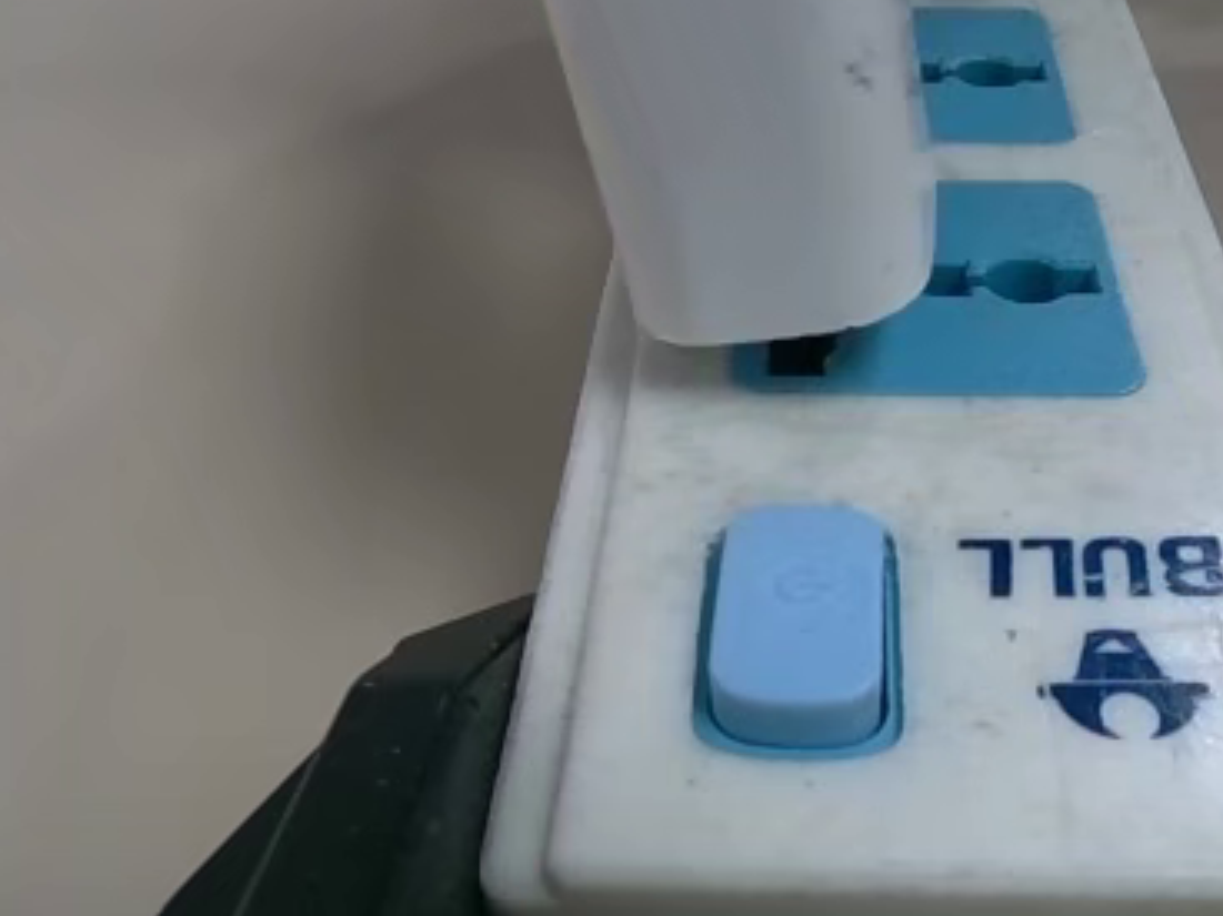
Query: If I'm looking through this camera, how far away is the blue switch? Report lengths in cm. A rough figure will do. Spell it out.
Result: eight centimetres
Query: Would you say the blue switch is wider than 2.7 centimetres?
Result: no
